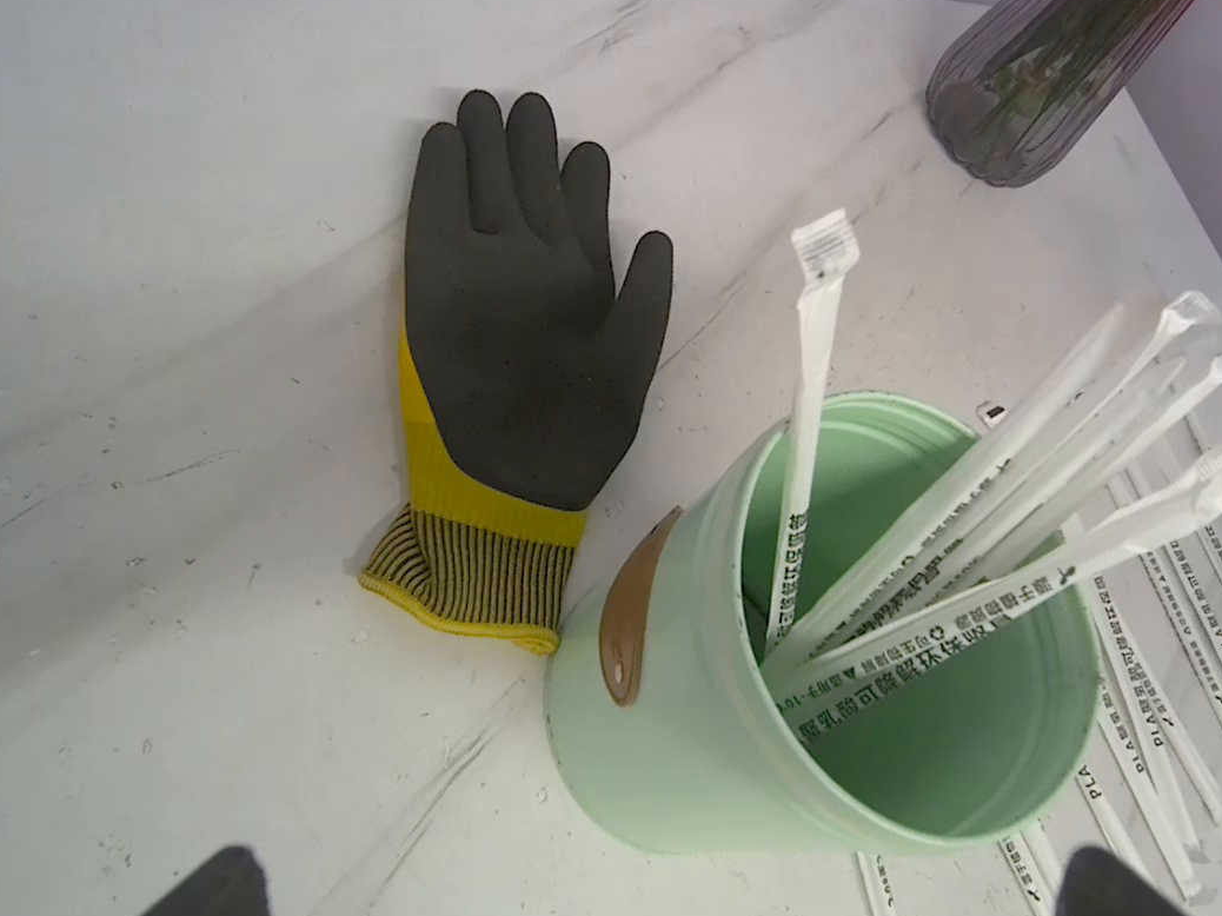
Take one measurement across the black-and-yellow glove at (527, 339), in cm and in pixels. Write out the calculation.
Actual size ≈ 22.1 cm
Edge pixels: (485, 636), (556, 135)
Size in pixels = √((556 − 485)² + (636 − 135)²) = 506 px
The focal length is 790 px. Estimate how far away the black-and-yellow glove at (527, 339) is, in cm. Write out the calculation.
Distance from the camera = focal length × actual size ÷ size in pixels = 790 × 22.1 ÷ 506 = 34.5 cm
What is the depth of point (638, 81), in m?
0.445
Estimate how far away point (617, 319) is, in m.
0.338
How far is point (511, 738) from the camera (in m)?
0.289
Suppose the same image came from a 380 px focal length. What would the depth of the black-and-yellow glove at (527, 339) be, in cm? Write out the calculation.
Distance from the camera = focal length × actual size ÷ size in pixels = 380 × 22.1 ÷ 506 = 16.6 cm
